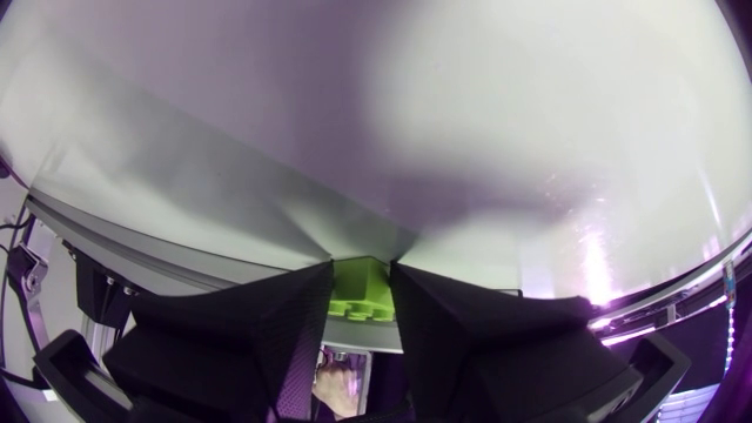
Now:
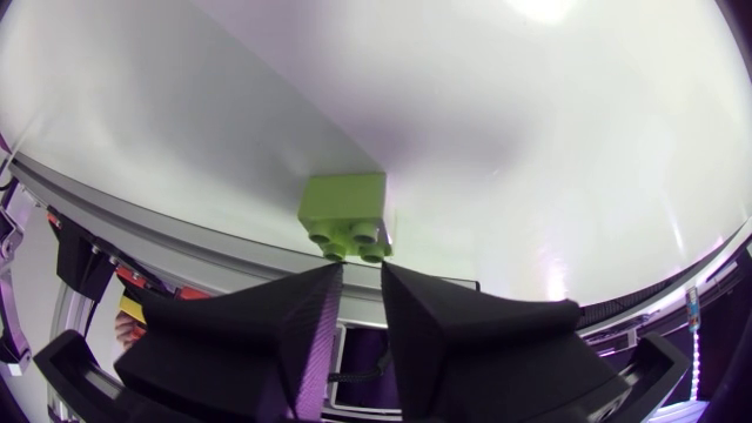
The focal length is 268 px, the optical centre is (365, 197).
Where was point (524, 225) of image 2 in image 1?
[575, 230]
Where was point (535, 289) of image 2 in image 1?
[579, 283]
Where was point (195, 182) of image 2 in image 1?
[185, 214]
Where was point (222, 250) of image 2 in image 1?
[233, 276]
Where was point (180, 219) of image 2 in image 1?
[187, 245]
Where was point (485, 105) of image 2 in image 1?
[532, 87]
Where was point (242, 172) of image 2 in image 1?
[225, 202]
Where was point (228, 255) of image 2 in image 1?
[239, 281]
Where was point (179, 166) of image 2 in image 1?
[163, 200]
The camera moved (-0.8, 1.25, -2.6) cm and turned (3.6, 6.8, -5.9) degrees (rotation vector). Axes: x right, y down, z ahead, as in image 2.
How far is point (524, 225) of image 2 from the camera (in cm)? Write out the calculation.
In image 1: (575, 230)
Lens distortion: too large to triangulate
Depth by eye ≈ 11.5 cm
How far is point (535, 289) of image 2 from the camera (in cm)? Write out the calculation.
In image 1: (579, 283)
Lens distortion: too large to triangulate
Depth by eye ≈ 19.4 cm
